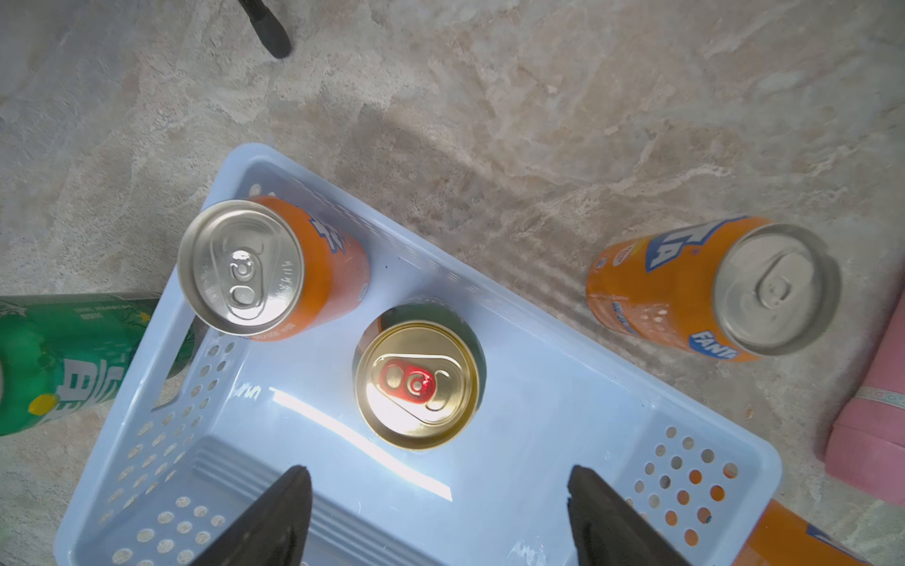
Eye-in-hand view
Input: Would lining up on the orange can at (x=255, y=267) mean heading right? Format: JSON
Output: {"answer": false}
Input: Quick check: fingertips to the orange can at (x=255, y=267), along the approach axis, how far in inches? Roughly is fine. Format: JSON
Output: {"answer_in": 3}
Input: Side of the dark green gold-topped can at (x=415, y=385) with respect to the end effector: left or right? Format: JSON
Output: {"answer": "left"}
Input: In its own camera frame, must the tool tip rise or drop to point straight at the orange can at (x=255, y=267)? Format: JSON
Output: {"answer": "up"}
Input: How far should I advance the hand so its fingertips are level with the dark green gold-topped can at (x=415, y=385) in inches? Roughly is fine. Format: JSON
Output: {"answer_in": 2}
